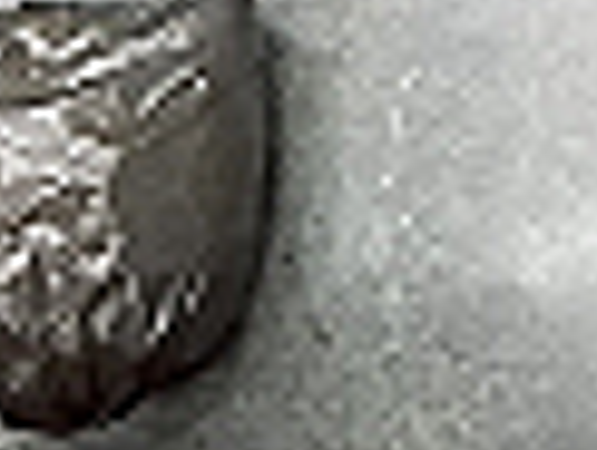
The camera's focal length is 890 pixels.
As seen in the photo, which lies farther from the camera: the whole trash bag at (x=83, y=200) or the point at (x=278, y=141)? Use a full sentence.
Of the whole trash bag at (x=83, y=200) and the point at (x=278, y=141), the camera is farther from the point at (x=278, y=141).
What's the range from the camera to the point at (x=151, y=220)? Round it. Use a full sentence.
From the viewpoint of this photo, the point at (x=151, y=220) is 59 cm away.
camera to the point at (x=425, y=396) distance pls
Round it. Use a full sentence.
The point at (x=425, y=396) is at a depth of 63 cm.
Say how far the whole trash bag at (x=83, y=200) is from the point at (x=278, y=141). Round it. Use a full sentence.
The actual distance between the whole trash bag at (x=83, y=200) and the point at (x=278, y=141) is close to 19 cm.
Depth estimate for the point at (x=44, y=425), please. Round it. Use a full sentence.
The distance between the lens and the point at (x=44, y=425) is 67 cm.
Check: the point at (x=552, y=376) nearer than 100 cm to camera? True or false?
true
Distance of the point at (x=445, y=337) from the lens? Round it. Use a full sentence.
The depth of the point at (x=445, y=337) is 63 cm.
